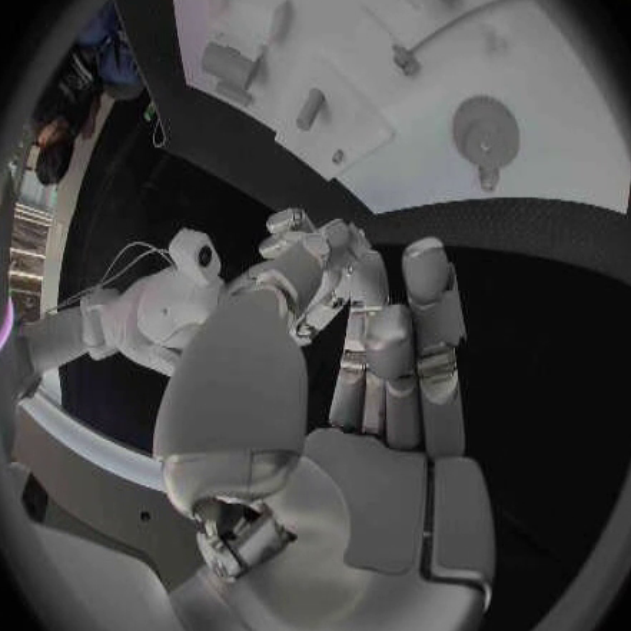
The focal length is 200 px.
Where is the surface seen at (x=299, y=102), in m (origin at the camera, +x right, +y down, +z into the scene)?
(-0.019, -0.189, 0.165)

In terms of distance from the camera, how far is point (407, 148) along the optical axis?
0.171 meters

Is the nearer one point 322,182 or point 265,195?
point 322,182

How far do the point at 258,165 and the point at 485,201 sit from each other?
412 mm

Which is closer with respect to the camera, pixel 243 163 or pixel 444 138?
pixel 444 138

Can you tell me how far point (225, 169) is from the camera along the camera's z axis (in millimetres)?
427

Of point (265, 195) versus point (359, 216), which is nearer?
point (359, 216)

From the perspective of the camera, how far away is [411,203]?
0.840 ft

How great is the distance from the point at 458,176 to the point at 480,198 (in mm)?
37

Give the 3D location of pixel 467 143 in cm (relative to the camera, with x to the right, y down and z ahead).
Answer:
(12.6, -11.7, 10.7)

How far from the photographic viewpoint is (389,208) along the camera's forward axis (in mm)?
299

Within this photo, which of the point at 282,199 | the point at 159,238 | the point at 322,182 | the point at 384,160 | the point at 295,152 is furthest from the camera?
the point at 159,238

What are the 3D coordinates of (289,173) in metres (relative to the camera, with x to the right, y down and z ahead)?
(-0.054, -0.230, 0.353)

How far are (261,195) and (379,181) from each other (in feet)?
1.243

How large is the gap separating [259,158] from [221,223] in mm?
799

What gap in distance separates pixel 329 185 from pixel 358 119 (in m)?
0.179

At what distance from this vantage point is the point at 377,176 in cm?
24.4

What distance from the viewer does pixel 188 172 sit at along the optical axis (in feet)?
2.940

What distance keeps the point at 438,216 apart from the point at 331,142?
18.1 centimetres

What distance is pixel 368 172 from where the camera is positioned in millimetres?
244

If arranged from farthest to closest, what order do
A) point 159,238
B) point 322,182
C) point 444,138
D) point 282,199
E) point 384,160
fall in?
point 159,238, point 282,199, point 322,182, point 384,160, point 444,138

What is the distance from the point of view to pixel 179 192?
88.7 cm

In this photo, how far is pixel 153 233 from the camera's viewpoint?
84.2 centimetres
